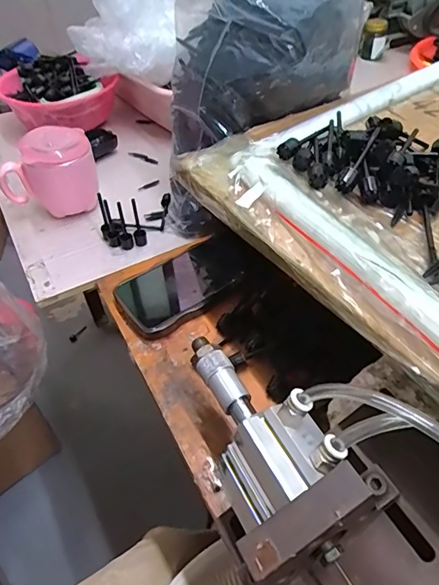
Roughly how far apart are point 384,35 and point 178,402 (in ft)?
2.742

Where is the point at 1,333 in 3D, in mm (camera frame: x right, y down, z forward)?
(-385, 71, 804)

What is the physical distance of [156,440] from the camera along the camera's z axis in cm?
126.9

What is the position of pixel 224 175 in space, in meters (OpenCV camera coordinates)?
(0.004, -0.098, 0.367)

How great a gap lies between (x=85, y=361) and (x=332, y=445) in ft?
3.778

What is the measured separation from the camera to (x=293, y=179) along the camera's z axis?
1.141ft

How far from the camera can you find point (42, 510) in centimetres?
119.5

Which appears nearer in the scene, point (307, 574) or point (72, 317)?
point (307, 574)

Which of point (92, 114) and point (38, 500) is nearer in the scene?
point (92, 114)

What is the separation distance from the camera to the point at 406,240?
31.2cm

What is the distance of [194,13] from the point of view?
43.8cm

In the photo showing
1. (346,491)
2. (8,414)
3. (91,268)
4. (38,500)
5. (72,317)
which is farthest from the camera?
(72,317)

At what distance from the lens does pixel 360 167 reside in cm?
34.3

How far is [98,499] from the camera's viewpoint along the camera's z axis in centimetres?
122.4

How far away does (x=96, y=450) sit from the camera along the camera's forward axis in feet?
4.074

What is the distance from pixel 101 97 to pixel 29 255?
11.48 inches

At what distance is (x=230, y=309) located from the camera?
1.456ft

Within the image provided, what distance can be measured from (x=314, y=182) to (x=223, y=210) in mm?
74

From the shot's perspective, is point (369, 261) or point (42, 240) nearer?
point (369, 261)

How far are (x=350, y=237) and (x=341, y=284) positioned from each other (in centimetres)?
3.5

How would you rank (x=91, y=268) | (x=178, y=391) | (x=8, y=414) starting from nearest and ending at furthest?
(x=178, y=391) → (x=91, y=268) → (x=8, y=414)

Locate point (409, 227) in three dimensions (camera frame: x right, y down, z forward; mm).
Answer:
(136, -47, 320)
